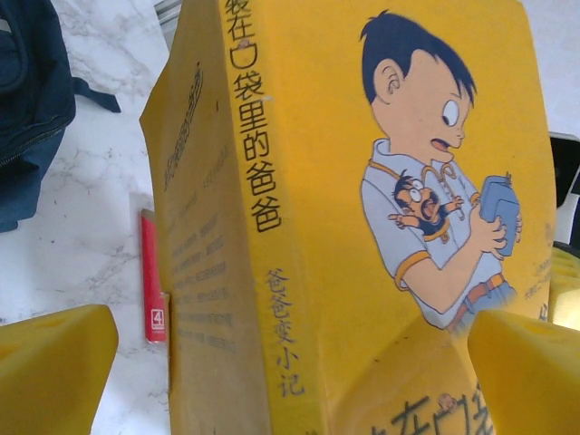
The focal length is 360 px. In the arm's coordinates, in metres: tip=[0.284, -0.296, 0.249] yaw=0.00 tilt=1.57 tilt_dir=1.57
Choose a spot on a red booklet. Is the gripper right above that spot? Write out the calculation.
Red booklet: pixel (154, 304)
Where the gripper would land: (292, 326)
Gap right in the picture ≈ 0.136 m (as if seen from straight overhead; perspective puts the point's pixel left of the landing spot)
Gap up in the picture ≈ 0.230 m
Picture right, in the arm's axes = (cos(yaw), sin(yaw)) = (cos(0.00), sin(0.00)) = (1.000, 0.000)
Picture up, in the arm's axes = (-sin(yaw), cos(yaw)) = (0.000, 1.000)
Move = gap right × picture right + gap up × picture up = 0.136 × (1.000, 0.000) + 0.230 × (0.000, 1.000) = (0.136, 0.230) m
Goal = tip + move = (0.284, -0.296) + (0.136, 0.230) = (0.420, -0.066) m
Distance to move = √(0.136² + 0.230²) = 0.267 m
Lined up (within 0.02 m)? 0.267 ≥ 0.02, so no
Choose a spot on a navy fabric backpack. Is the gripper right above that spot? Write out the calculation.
Navy fabric backpack: pixel (39, 88)
Where the gripper would land: (292, 326)
Gap right in the picture ≈ -0.099 m
Gap up in the picture ≈ 0.205 m
Picture right, in the arm's axes = (cos(yaw), sin(yaw)) = (cos(0.00), sin(0.00)) = (1.000, 0.000)
Picture up, in the arm's axes = (-sin(yaw), cos(yaw)) = (0.000, 1.000)
Move = gap right × picture right + gap up × picture up = -0.099 × (1.000, 0.000) + 0.205 × (0.000, 1.000) = (-0.099, 0.205) m
Goal = tip + move = (0.284, -0.296) + (-0.099, 0.205) = (0.185, -0.091) m
Distance to move = √((-0.099)² + 0.205²) = 0.228 m
Lined up (within 0.02 m)? 0.228 ≥ 0.02, so no
